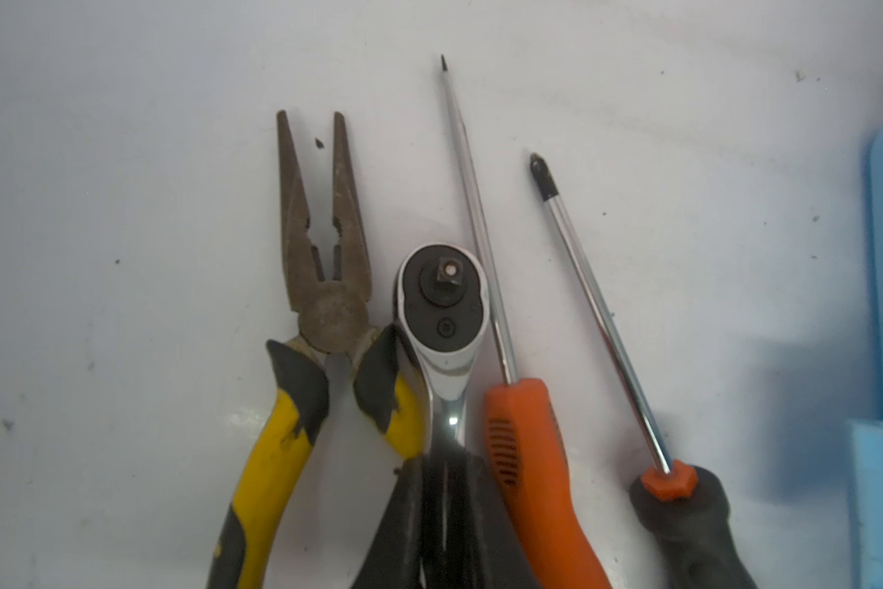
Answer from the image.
Looking at the image, how far left or right of the fingertips is the yellow-handled pliers at column 330, row 302? Use centimetres.

Around 3.0 cm left.

What's the left-right separation from the fingertips to the orange screwdriver at column 524, row 443? Use centimetres.

Maybe 2.2 cm right.

Distance of the orange screwdriver at column 524, row 443 from the lens? Use centimetres.

9.4 cm, roughly.

how far do I still have to push forward to be even with the yellow-handled pliers at column 330, row 302
Use centimetres.

It's 2.2 cm.

